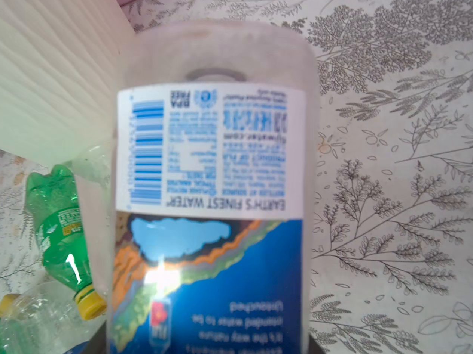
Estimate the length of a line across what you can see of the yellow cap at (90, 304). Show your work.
Physical size ≈ 2.6 cm
Edges: (81, 290), (97, 315)
Size in pixels = sqrt((97 - 81)^2 + (315 - 290)^2) = 30 px
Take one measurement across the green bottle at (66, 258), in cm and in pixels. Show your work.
Physical size ≈ 14.4 cm
Edges: (45, 175), (80, 313)
Size in pixels = sqrt((80 - 45)^2 + (313 - 175)^2) = 142 px
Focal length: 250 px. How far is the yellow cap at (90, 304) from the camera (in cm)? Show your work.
Depth = focal length * physical size / size in pixels = 250 * 2.6 / 30 = 21.7 cm
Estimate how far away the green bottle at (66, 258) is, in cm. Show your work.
Depth = focal length * physical size / size in pixels = 250 * 14.4 / 142 = 25.4 cm
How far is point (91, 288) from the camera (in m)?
0.23
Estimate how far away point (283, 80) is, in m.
0.06
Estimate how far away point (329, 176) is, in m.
0.22
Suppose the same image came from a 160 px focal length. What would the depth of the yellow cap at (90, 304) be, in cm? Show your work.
Depth = focal length * physical size / size in pixels = 160 * 2.6 / 30 = 13.9 cm
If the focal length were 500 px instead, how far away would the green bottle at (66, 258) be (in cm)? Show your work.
Depth = focal length * physical size / size in pixels = 500 * 14.4 / 142 = 50.7 cm
